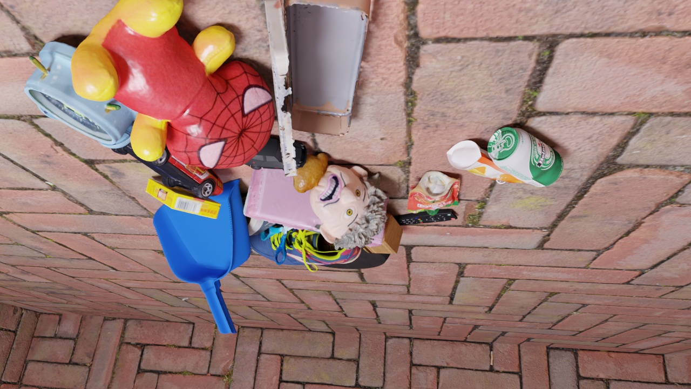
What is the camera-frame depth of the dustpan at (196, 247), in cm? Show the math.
Edge pixels: (189, 212), (233, 333)
Real span parallel to the image plane ≈ 23.0 cm
Apparent span = √((233 − 189)² + (333 − 212)²) = 129 px
Focal length ≈ 500 px
Distance from the camera = focal length × real span / apparent span = 500 × 23.0 / 129 = 89.1 cm
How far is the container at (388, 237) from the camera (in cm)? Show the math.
Edge pixels: (393, 216), (368, 252)
Real span parallel to the image plane ≈ 8.0 cm
Apparent span = √((393 − 368)² + (252 − 216)²) = 44 px
Distance from the camera = focal length × real span / apparent span = 500 × 8.0 / 44 = 90.9 cm
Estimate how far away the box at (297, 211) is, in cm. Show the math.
Edge pixels: (245, 199), (383, 232)
Real span parallel to the image plane ≈ 22.5 cm
Apparent span = √((383 − 245)² + (232 − 199)²) = 142 px
Distance from the camera = focal length × real span / apparent span = 500 × 22.5 / 142 = 79.2 cm
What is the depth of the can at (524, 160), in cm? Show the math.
Edge pixels: (490, 137), (559, 177)
Real span parallel to the image plane ≈ 9.9 cm
Apparent span = √((559 − 490)² + (177 − 137)²) = 80 px
Distance from the camera = focal length × real span / apparent span = 500 × 9.9 / 80 = 61.9 cm
